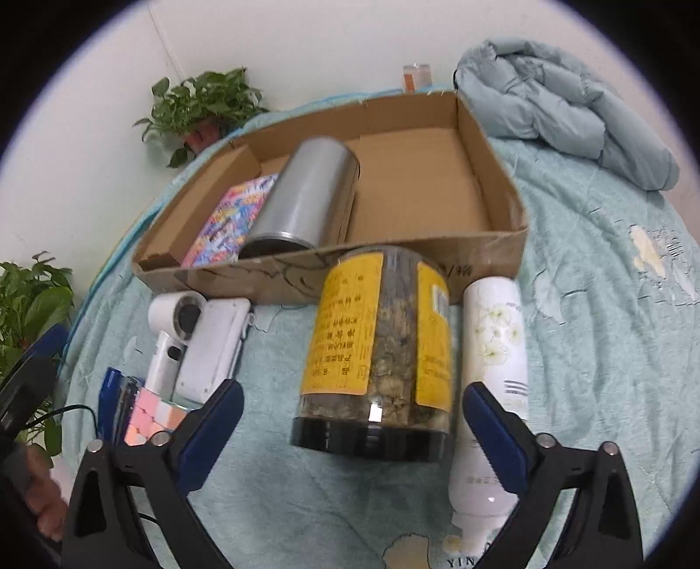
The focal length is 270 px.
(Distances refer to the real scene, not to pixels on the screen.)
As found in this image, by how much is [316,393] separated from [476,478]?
87mm

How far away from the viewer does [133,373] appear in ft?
0.779

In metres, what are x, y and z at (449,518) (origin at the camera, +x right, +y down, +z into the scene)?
(0.057, 0.128, 0.108)

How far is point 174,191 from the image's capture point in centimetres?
48.8

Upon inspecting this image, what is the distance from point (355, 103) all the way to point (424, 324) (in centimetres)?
38.8

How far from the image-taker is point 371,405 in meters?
0.099

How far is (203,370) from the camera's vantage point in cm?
19.0

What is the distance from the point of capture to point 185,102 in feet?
1.734

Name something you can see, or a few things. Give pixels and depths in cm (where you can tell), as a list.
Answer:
- yellow-labelled jar [376,345]: 11.2 cm
- cardboard box [502,238]: 12.7 cm
- bedspread [590,350]

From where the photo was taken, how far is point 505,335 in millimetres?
128

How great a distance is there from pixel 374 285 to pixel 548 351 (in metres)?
0.135

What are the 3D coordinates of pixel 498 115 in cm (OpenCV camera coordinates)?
(22.0, -27.4, 28.8)

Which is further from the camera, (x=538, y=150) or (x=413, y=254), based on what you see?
(x=538, y=150)

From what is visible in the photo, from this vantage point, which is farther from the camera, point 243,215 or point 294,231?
point 243,215

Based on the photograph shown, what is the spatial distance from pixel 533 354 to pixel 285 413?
0.181 meters

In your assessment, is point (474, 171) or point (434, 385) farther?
point (474, 171)

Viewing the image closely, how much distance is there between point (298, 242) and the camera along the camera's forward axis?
0.168m

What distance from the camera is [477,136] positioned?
0.735 feet
